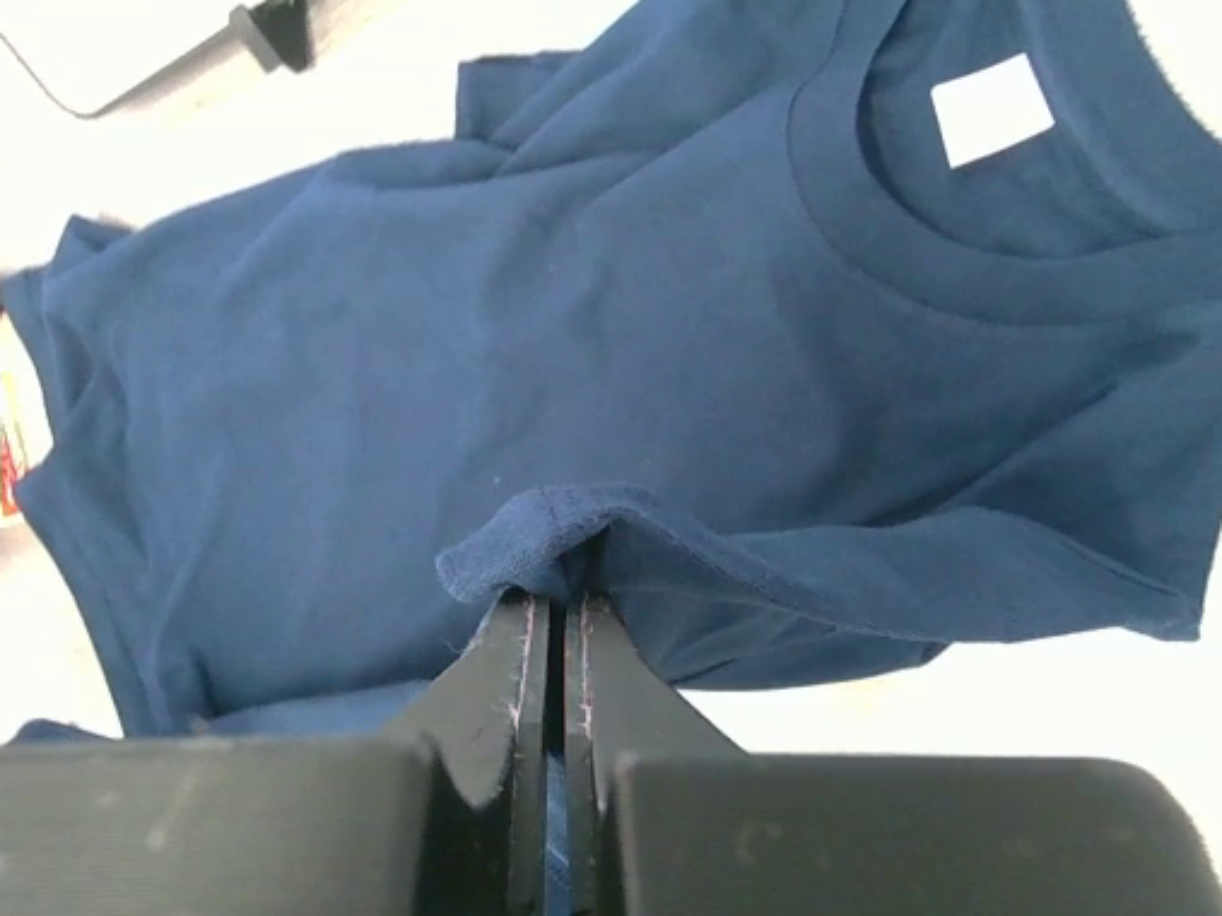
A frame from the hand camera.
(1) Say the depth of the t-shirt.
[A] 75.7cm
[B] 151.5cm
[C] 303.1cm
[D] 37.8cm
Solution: D
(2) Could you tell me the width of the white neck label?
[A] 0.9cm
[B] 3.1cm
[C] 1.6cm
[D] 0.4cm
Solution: B
